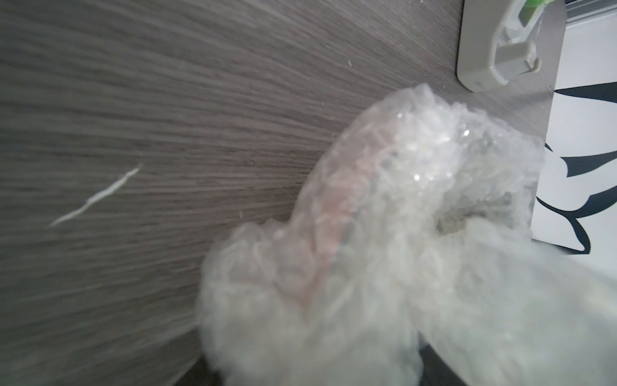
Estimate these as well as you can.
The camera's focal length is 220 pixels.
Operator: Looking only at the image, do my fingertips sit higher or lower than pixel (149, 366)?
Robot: higher
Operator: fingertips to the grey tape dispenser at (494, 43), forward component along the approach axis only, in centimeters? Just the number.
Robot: 12.3
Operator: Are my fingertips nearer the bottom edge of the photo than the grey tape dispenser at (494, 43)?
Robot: yes
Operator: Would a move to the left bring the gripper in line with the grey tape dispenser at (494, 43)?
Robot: no
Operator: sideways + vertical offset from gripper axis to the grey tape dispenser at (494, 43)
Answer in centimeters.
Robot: right: 13.3, then up: 10.5
